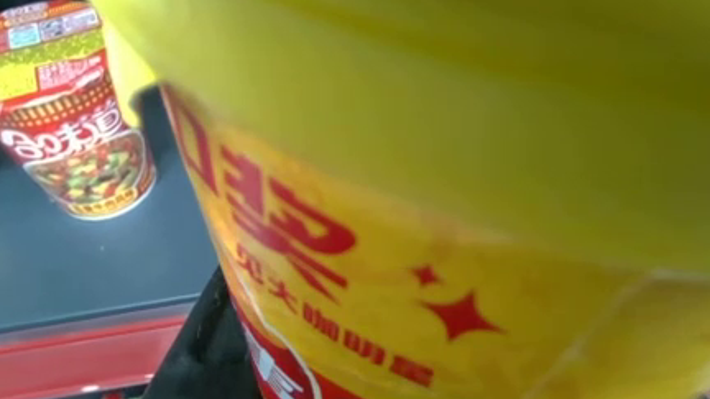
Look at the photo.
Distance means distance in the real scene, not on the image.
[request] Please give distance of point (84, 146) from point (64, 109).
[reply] 0.028 meters.
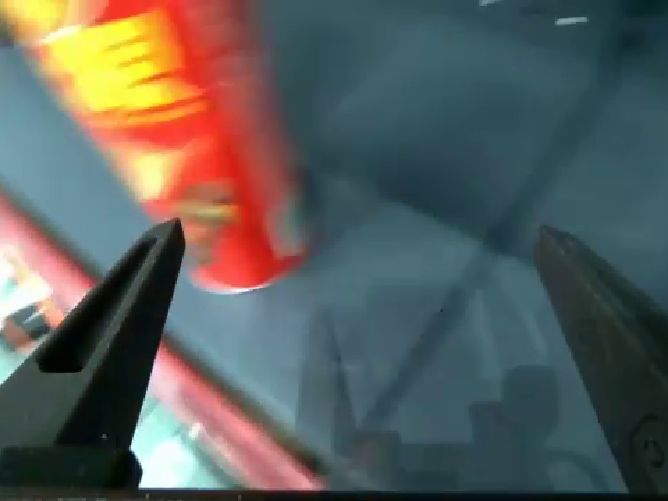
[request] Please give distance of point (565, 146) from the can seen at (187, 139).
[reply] 0.225 meters.
